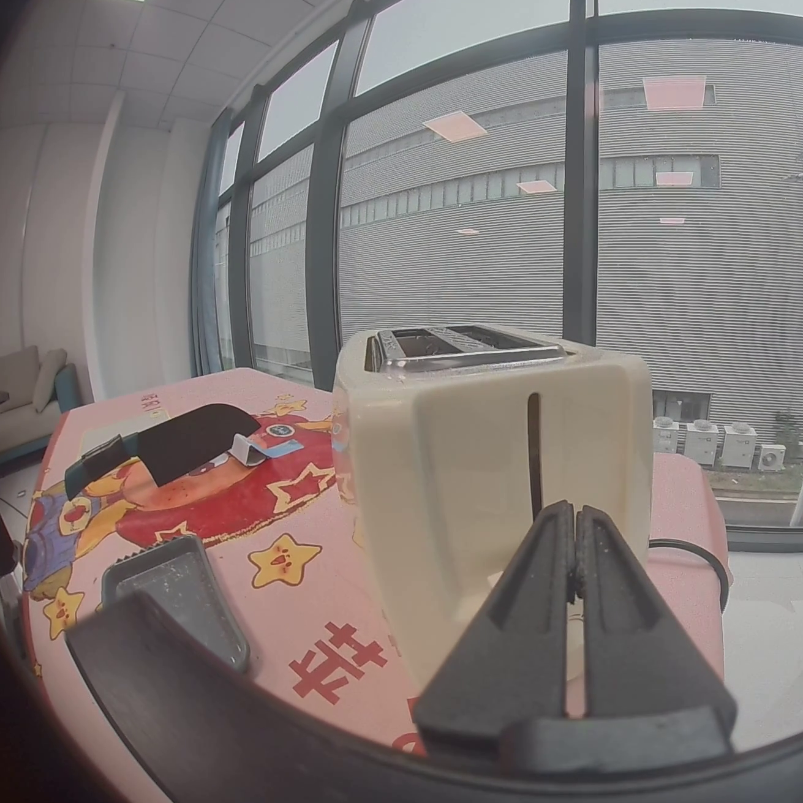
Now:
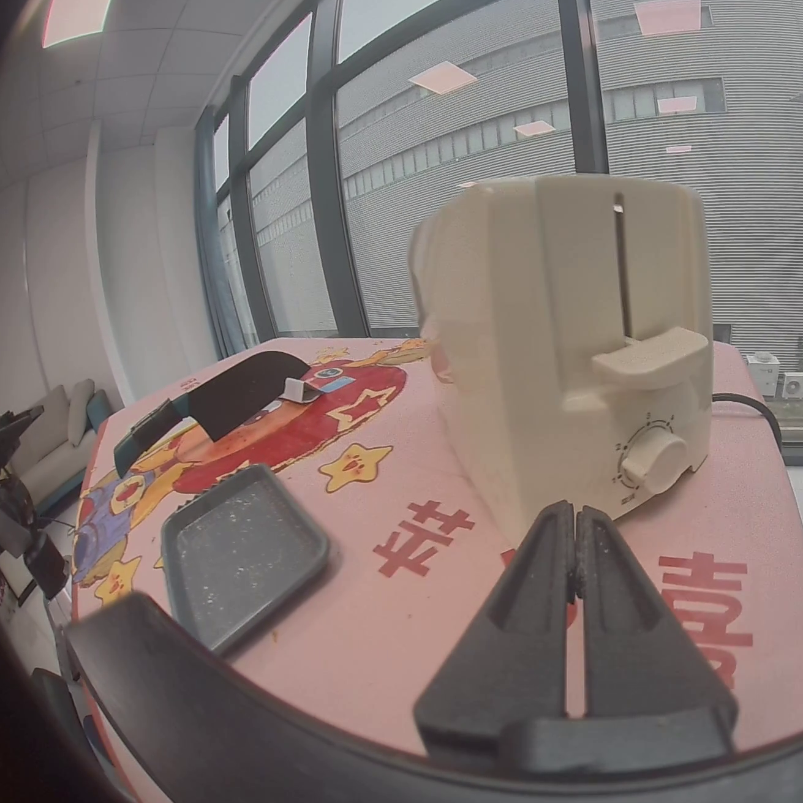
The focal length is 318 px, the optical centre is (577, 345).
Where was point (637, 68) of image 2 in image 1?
[639, 140]
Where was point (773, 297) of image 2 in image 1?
[754, 374]
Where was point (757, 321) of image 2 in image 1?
[736, 394]
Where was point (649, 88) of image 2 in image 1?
[649, 159]
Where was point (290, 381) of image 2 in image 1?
[238, 438]
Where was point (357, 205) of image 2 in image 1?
[351, 235]
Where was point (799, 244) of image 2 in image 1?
[783, 323]
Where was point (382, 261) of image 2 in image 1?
[366, 296]
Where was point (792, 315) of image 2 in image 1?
[772, 393]
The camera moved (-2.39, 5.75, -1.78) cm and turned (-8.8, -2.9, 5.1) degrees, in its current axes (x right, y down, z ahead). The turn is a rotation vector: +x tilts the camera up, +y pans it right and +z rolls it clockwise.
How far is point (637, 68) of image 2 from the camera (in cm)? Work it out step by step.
Match in image 1: (639, 140)
Lens distortion: too large to triangulate
Depth by eye: about 84.1 cm
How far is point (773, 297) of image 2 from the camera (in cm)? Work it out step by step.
Match in image 1: (754, 374)
Lens distortion: too large to triangulate
Depth by eye: about 95.6 cm
